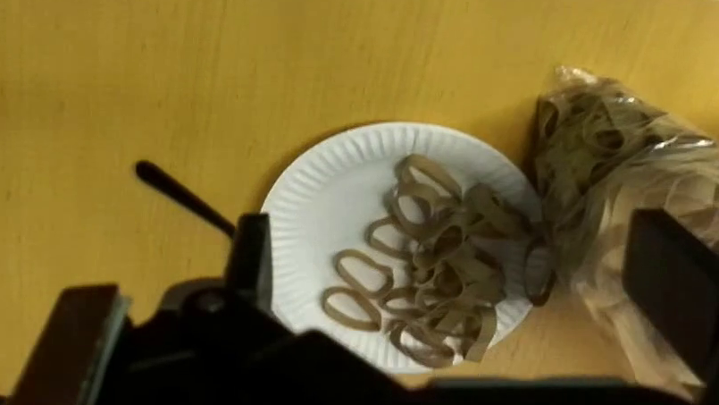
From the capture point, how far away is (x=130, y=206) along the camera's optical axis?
509 millimetres

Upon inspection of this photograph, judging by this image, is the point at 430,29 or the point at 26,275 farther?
the point at 26,275

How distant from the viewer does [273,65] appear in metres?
0.456

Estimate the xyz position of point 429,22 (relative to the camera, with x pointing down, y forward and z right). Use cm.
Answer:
(-12.2, 44.0, 4.7)

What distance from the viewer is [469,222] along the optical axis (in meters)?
0.504

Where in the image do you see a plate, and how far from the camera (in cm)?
(330, 202), 50.4 cm

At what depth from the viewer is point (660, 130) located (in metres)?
0.392

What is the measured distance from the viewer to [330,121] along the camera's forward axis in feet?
1.560

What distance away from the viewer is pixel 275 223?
508 millimetres

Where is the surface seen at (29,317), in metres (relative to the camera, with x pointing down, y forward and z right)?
(0.099, 0.561, -0.284)

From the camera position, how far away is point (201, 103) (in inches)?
18.47

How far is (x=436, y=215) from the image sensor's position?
0.507 m

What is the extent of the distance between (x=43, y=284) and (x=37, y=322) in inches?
1.62

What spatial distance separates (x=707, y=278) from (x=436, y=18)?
34.0 cm

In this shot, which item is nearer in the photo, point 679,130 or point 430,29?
point 679,130

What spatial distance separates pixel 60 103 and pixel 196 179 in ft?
0.371

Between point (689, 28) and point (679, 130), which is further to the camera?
point (689, 28)

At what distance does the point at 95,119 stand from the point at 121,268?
0.426ft
